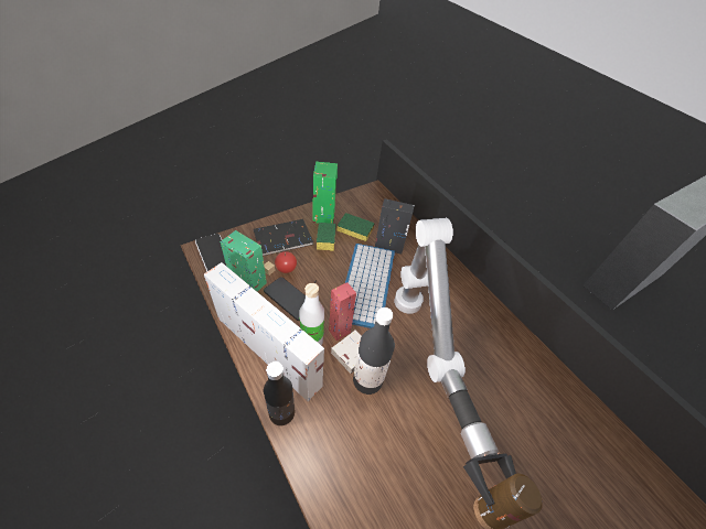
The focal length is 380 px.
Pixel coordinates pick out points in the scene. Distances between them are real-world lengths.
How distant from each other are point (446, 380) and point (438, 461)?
7.12 inches

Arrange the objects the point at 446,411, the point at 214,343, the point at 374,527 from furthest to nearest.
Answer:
the point at 214,343, the point at 446,411, the point at 374,527

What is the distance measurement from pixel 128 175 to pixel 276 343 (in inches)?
87.55

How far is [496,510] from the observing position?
0.690 meters

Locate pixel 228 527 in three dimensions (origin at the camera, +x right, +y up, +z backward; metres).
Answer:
(-0.427, -0.905, -1.325)

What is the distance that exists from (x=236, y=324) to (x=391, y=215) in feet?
1.761

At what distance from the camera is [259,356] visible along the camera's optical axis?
0.983 meters

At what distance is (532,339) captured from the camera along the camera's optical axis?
1.088 meters

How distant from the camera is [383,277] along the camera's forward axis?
46.27 inches

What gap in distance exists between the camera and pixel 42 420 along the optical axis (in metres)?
1.498

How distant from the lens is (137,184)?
2.436m

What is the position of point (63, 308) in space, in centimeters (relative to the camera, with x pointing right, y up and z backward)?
(-137.2, -20.6, -182.4)

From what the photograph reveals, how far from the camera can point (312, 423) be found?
89.1 centimetres

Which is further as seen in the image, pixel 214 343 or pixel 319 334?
pixel 214 343

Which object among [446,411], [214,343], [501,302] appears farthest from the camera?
[214,343]

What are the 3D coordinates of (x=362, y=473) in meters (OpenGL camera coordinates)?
(0.020, -0.452, -0.832)

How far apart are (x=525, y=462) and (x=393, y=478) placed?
30.8 cm

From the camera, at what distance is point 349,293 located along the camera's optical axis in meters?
0.910

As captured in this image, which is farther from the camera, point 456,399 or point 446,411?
point 446,411

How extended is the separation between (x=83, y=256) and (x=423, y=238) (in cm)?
196.0

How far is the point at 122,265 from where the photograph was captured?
2.017 metres

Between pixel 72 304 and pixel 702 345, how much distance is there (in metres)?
3.148

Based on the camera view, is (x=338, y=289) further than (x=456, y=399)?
Yes
